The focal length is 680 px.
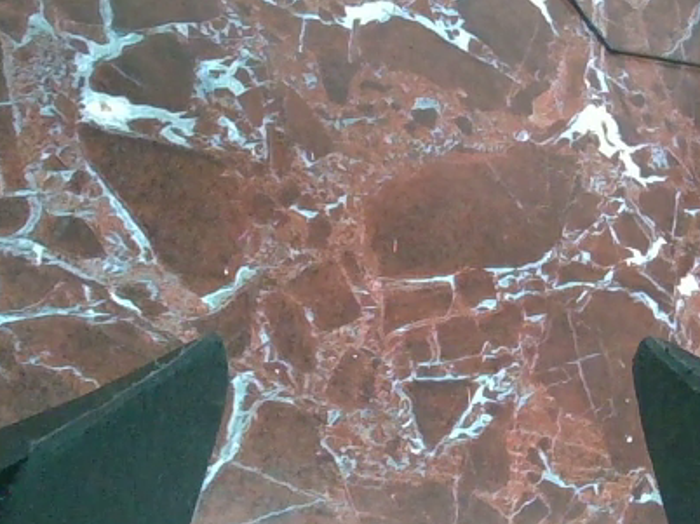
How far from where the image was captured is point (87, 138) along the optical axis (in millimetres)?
326

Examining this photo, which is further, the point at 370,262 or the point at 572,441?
the point at 572,441

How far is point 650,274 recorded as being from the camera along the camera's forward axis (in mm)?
447

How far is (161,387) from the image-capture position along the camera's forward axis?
0.117 metres

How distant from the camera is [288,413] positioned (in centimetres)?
34.0

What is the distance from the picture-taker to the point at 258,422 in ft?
1.096

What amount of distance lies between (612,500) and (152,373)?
36.9 cm

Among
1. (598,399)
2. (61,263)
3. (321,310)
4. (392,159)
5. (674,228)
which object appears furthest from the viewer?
(674,228)

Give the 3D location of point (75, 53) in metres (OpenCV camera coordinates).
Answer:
(-0.126, -0.097, 0.330)

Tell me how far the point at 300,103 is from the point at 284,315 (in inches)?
4.47

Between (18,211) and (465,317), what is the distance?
228 millimetres

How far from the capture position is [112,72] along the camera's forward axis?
334mm

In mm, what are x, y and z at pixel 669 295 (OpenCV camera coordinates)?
(222, 23, 451)

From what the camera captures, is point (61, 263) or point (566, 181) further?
point (566, 181)

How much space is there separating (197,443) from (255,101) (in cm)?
25.4

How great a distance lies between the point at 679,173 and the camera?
1.556 feet

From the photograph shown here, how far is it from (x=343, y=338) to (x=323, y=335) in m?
0.012

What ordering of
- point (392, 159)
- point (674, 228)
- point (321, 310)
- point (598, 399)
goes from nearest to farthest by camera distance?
point (321, 310), point (392, 159), point (598, 399), point (674, 228)

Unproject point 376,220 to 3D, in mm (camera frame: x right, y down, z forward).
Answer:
(16, -23, 374)

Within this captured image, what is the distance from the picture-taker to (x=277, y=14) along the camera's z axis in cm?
37.1

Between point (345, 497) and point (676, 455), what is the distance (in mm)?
249

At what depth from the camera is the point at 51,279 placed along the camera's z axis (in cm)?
31.1

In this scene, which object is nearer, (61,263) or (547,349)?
(61,263)
